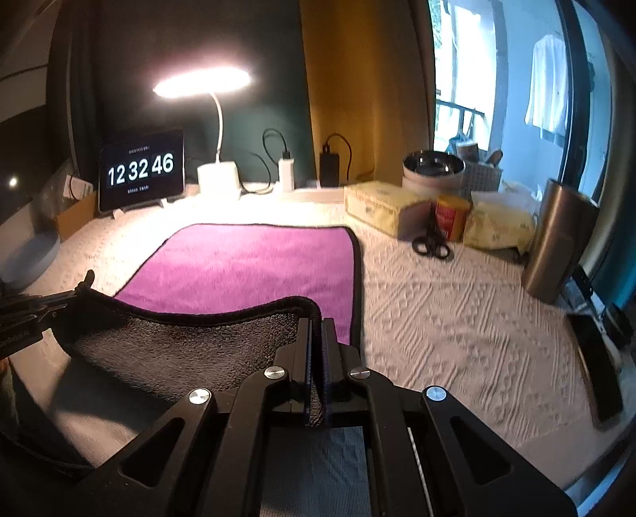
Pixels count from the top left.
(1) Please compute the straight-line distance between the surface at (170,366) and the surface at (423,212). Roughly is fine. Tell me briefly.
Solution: 39 centimeters or so.
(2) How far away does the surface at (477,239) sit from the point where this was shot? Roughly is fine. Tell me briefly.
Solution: The surface at (477,239) sits about 31 centimeters away.
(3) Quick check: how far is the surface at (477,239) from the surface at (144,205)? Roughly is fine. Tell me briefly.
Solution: approx 68 centimeters
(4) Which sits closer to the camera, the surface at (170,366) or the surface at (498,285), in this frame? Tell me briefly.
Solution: The surface at (170,366), it seems.
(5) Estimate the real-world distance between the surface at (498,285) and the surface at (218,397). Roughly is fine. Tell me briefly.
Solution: 33 centimeters or so.
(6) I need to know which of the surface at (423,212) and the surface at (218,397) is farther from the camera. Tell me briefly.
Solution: That would be the surface at (423,212).
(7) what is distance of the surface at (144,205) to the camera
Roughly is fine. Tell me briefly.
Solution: About 47 centimeters from the camera.
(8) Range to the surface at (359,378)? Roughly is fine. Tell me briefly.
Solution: Roughly 7 centimeters from the viewpoint.
